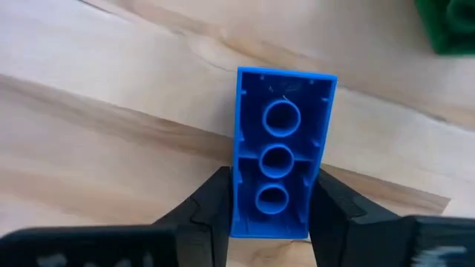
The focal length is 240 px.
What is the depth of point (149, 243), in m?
0.04
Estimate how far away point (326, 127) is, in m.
0.08
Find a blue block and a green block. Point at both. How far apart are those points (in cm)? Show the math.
Blue block: pixel (284, 97), depth: about 8.6 cm
Green block: pixel (447, 15), depth: about 8.9 cm
Difference across the image: about 6.9 cm
Depth difference = 8.9 - 8.6 = 0.3 cm
Total distance = sqrt(difference across the image^2 + depth difference^2) = sqrt(6.9^2 + 0.3^2) = 6.9 cm
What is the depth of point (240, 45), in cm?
9.6
